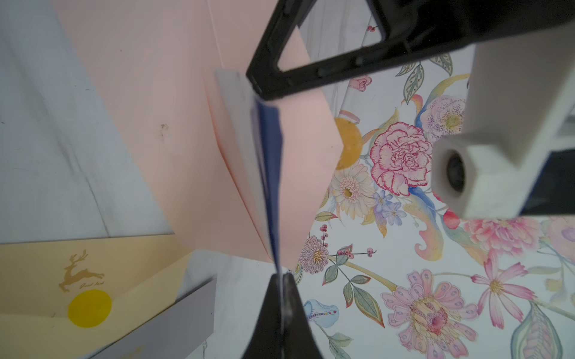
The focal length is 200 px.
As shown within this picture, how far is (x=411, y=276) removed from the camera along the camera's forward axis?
0.415 meters

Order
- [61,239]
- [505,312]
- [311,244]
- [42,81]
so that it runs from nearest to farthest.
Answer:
[42,81]
[61,239]
[505,312]
[311,244]

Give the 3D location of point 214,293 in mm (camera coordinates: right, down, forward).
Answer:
(-104, 177, 315)

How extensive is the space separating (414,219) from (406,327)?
0.203m

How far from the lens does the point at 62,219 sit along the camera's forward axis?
0.155 metres

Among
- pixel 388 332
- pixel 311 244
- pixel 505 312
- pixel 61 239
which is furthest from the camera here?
pixel 311 244

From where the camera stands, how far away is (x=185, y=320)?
0.927 feet

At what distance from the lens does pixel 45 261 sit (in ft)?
0.504

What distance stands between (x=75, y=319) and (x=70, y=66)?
7.84 inches

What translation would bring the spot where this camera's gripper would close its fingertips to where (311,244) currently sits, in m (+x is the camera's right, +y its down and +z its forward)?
(0.081, 0.130, 0.442)

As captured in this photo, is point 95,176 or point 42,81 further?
point 95,176

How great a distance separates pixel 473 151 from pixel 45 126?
24.7cm

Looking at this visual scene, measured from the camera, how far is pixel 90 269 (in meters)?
0.178

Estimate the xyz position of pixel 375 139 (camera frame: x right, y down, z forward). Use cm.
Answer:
(23.2, -7.6, 49.5)

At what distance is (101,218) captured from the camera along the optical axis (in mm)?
174

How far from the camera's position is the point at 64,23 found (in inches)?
5.09

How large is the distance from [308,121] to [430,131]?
463 mm

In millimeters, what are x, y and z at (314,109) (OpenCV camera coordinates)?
(16, -28, 98)

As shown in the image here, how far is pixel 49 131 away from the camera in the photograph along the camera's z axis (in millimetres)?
137

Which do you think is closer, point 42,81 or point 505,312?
point 42,81

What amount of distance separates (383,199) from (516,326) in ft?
0.886

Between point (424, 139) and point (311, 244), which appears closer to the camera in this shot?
point (424, 139)

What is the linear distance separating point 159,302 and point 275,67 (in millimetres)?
284

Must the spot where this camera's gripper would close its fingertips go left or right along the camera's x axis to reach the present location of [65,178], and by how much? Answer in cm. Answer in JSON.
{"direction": "left", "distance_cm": 16.2}

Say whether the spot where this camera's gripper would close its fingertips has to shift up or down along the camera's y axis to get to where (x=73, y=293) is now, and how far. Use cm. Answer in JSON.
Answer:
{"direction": "down", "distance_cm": 4.8}

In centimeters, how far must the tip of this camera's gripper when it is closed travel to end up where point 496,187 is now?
9.8

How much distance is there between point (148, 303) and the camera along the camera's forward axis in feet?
0.761
